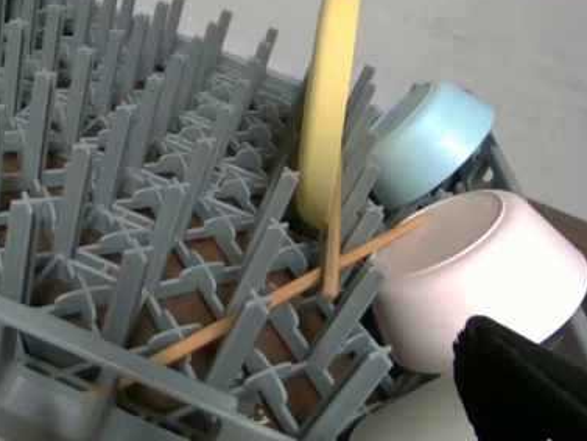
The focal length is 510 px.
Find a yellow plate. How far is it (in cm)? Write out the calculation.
Location: (329, 80)
Opposite edges: (307, 94), (346, 99)
Size in the image = √((346 − 307)² + (99 − 94)²) = 39 px
Real size ≈ 2.1 cm
Depth = focal length × real size / size in the image = 510 × 2.1 / 39 = 27.5 cm
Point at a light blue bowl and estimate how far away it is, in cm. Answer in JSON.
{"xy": [436, 127], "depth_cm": 37.7}
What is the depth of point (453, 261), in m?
0.25
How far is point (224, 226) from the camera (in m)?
0.37
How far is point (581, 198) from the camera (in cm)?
59.9
